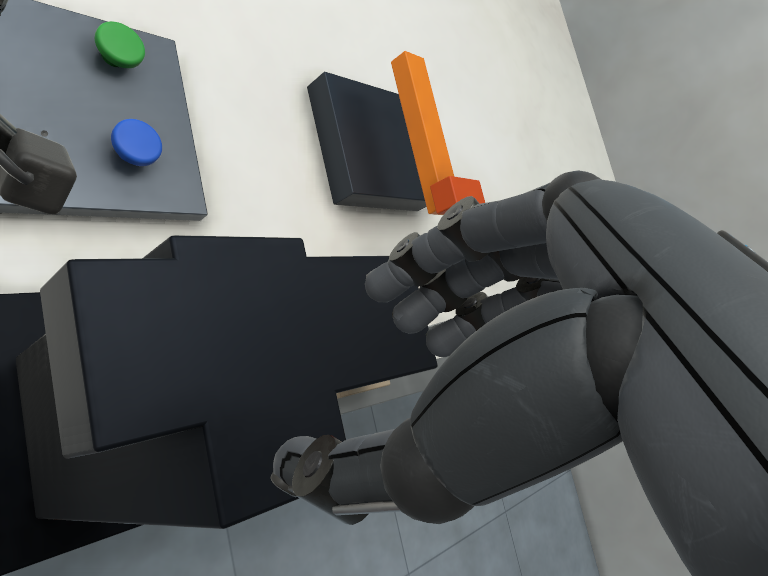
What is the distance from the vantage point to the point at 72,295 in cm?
19.7

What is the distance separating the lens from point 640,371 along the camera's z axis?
7.0cm

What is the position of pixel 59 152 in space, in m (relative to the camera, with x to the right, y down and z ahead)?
(-0.110, -0.046, 0.187)

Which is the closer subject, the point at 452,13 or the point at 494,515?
the point at 452,13

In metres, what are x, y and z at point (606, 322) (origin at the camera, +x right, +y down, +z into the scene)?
(0.031, 0.005, 0.077)

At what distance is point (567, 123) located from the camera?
4.465 ft

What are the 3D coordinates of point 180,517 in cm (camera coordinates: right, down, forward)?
(-8.7, 9.8, 23.5)

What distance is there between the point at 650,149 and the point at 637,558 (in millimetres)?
1821

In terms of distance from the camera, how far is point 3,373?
409 millimetres

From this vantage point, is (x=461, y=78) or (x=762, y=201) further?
(x=762, y=201)

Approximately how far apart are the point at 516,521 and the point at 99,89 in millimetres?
2270

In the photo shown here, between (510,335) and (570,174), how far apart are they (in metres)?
0.05

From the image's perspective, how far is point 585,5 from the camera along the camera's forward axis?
2526mm

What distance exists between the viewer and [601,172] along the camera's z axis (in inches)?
56.43

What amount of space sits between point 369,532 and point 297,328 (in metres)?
1.68

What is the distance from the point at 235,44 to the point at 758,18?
7.359 ft

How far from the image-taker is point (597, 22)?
98.11 inches

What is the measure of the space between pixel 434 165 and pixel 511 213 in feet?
1.81

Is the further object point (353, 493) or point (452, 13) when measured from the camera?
point (452, 13)

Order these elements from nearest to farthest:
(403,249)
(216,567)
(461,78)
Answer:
(403,249)
(461,78)
(216,567)

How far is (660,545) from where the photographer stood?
7.926 ft

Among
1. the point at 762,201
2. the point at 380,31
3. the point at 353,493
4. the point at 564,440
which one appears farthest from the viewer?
the point at 762,201

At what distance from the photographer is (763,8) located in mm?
2065
